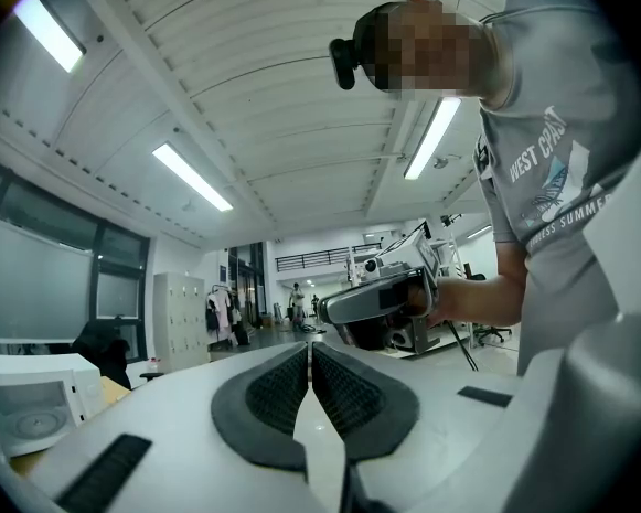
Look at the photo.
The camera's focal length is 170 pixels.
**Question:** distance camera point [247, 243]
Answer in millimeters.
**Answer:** 3576

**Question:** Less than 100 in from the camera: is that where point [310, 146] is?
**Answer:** Yes.

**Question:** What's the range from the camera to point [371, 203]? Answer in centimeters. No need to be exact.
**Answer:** 300

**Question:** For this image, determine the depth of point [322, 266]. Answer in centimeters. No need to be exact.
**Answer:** 531

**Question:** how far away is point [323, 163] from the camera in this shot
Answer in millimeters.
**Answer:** 2077

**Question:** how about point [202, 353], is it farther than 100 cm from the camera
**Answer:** Yes.

